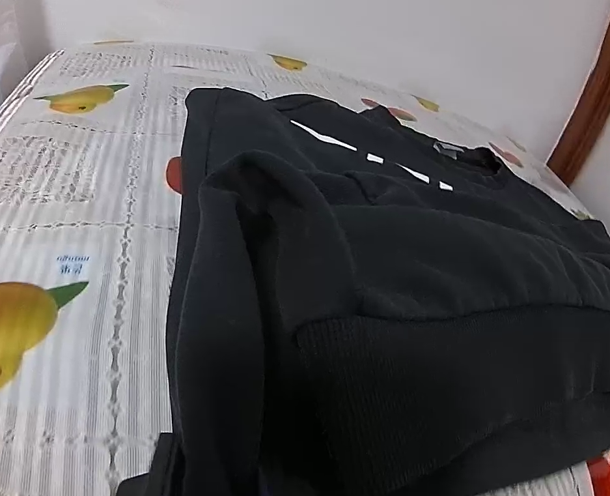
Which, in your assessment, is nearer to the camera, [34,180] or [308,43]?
[34,180]

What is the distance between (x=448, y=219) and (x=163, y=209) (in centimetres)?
15.5

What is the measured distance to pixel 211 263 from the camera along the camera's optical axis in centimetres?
10.8

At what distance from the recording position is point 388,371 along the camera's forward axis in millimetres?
119

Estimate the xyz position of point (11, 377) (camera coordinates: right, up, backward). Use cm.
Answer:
(-11.1, -4.5, -11.6)

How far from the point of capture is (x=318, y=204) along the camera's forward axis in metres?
0.127

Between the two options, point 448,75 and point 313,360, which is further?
point 448,75

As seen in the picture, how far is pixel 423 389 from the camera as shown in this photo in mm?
122

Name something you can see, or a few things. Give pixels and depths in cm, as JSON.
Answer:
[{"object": "black sweatshirt", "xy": [449, 308], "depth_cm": 14.8}]

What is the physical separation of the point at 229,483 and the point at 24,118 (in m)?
0.324

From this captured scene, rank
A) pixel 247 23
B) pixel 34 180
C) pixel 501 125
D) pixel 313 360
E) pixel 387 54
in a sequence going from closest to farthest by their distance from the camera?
pixel 313 360 → pixel 34 180 → pixel 247 23 → pixel 387 54 → pixel 501 125

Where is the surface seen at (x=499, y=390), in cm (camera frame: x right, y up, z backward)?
(8.2, -5.2, -14.2)

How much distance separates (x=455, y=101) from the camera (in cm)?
67.5

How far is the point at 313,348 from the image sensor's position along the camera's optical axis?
11.1 centimetres

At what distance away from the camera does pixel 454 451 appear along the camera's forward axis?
122mm

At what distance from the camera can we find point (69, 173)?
0.222 m

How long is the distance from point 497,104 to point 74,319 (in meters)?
0.800

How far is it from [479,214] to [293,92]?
25.0 centimetres
